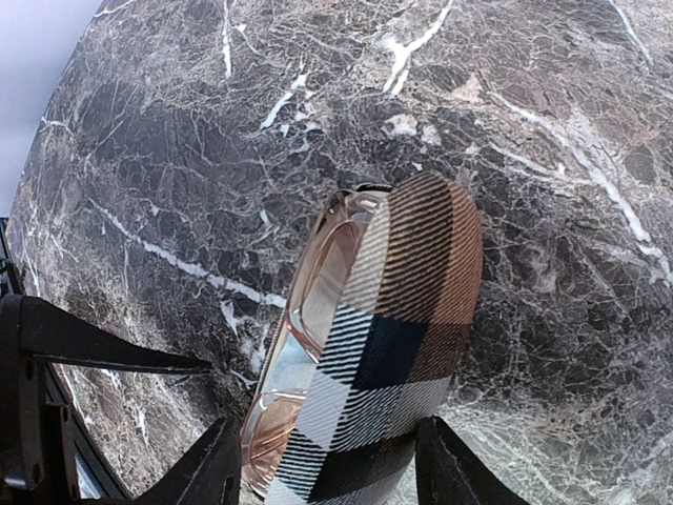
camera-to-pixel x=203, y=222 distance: 20.3 cm
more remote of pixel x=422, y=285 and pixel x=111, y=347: pixel x=111, y=347
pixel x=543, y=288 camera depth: 12.5 cm
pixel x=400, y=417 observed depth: 8.5 cm
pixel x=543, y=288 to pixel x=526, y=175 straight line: 4.7 cm
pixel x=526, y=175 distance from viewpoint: 13.2 cm
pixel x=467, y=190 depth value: 14.2 cm
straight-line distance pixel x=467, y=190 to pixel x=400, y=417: 9.8 cm
